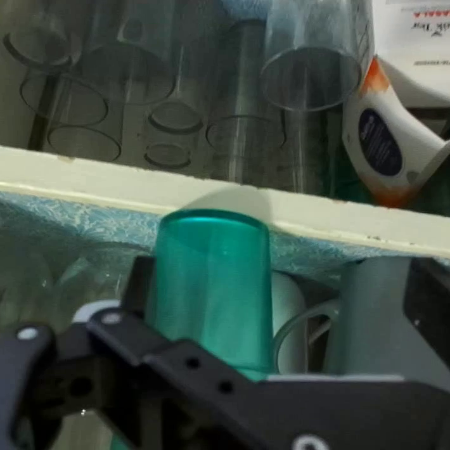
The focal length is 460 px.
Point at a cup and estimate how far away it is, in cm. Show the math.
Location: (310, 73)
Opposite edges: (264, 52), (356, 52)
Size in pixels = 356 - 264 = 92 px
True size ≈ 7.7 cm
Depth = focal length * true size / size in pixels = 460 * 7.7 / 92 = 38.5 cm
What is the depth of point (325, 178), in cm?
58.1
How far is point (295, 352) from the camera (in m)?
0.319
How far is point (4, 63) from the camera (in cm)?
43.1
